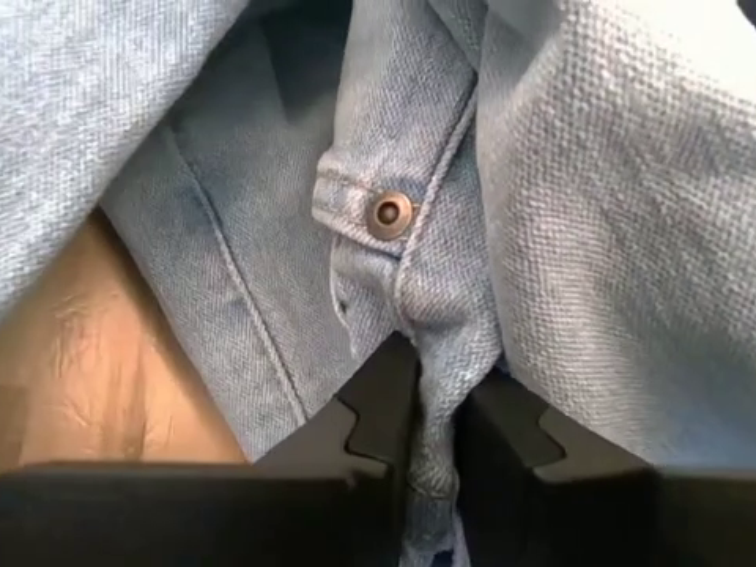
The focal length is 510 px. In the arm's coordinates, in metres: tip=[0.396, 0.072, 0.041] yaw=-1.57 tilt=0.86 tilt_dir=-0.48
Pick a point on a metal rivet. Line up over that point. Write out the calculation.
Metal rivet: pixel (388, 213)
Going straight down, the gripper lands at: (427, 371)
Gap right in the picture: about -0.020 m
Gap up in the picture: about 0.025 m
Picture right, in the arm's axes = (cos(yaw), sin(yaw)) = (cos(-1.57), sin(-1.57)) = (0.001, -1.000)
Picture up, in the arm's axes = (-sin(yaw), cos(yaw)) = (1.000, 0.001)
Move = gap right * picture right + gap up * picture up = -0.020 * (0.001, -1.000) + 0.025 * (1.000, 0.001) = (0.025, 0.020) m
Goal = tip + move = (0.396, 0.072) + (0.025, 0.020) = (0.421, 0.092) m
Distance to move = sqrt(0.025^2 + 0.020^2) = 0.032 m
Lined up already (within 0.02 m)? 0.032 >= 0.02, so no
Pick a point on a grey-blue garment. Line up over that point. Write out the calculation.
Grey-blue garment: pixel (432, 337)
Going straight down, the gripper lands at: (427, 371)
Gap right in the picture: about -0.010 m
Gap up in the picture: about 0.002 m
Picture right, in the arm's axes = (cos(yaw), sin(yaw)) = (cos(-1.57), sin(-1.57)) = (0.001, -1.000)
Picture up, in the arm's axes = (-sin(yaw), cos(yaw)) = (1.000, 0.001)
Move = gap right * picture right + gap up * picture up = -0.010 * (0.001, -1.000) + 0.002 * (1.000, 0.001) = (0.002, 0.010) m
Goal = tip + move = (0.396, 0.072) + (0.002, 0.010) = (0.398, 0.082) m
Distance to move = sqrt(0.002^2 + 0.010^2) = 0.010 m
Lined up already (within 0.02 m)? 0.010 < 0.02, so yes
